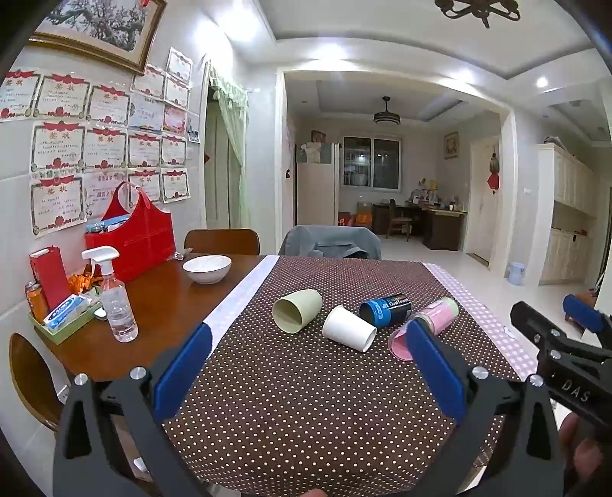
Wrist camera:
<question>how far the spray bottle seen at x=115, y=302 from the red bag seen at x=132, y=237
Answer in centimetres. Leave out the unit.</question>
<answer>44.1</answer>
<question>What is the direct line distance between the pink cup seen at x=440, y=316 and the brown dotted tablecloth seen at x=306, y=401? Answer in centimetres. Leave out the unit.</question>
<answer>31.5</answer>
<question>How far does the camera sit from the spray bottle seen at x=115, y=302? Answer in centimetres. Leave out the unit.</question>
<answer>36.9</answer>
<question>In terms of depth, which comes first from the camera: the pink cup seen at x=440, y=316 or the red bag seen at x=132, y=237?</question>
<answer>pink cup</answer>
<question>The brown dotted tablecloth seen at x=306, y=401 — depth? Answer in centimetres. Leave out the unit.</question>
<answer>30.2</answer>
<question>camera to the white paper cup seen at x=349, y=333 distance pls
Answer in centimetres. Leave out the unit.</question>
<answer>41.1</answer>
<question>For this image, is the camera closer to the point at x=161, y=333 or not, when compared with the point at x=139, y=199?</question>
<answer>yes</answer>
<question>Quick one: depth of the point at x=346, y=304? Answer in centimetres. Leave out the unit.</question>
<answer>59.9</answer>
